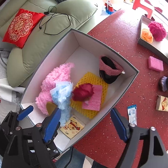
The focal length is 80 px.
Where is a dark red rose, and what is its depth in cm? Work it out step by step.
Pixel: (82, 92)
Opposite edges: (72, 93), (93, 91)
Apparent size = sqrt((93 - 72)^2 + (93 - 91)^2) = 21 px
Physical size ≈ 5.1 cm
Depth = focal length * physical size / apparent size = 80 * 5.1 / 21 = 19.4 cm
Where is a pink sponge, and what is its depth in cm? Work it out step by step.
Pixel: (95, 99)
Opposite edges: (90, 109), (94, 84)
Apparent size = sqrt((94 - 90)^2 + (109 - 84)^2) = 25 px
Physical size ≈ 6.8 cm
Depth = focal length * physical size / apparent size = 80 * 6.8 / 25 = 21.8 cm
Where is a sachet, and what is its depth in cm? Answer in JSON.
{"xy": [132, 113], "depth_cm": 22.1}
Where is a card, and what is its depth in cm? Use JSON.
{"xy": [72, 126], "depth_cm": 23.1}
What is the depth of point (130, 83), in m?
0.140
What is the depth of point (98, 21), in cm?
50.4
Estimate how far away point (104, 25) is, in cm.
25.3
